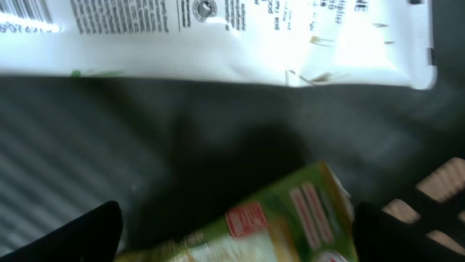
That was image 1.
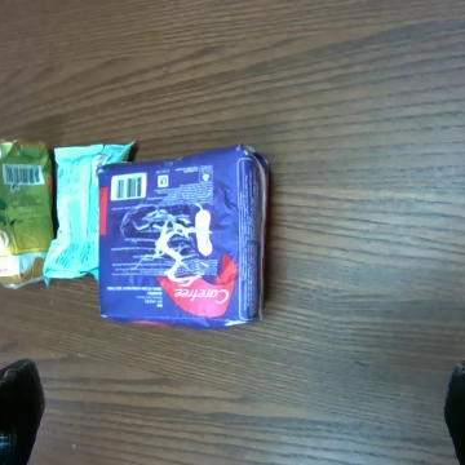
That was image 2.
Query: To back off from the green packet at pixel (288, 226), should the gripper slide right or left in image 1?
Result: left
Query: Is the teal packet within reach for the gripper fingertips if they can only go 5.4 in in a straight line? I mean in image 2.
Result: no
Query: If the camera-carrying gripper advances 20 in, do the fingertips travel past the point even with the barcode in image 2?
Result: yes
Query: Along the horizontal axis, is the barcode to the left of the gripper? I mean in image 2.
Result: yes
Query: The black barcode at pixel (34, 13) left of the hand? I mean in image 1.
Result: yes
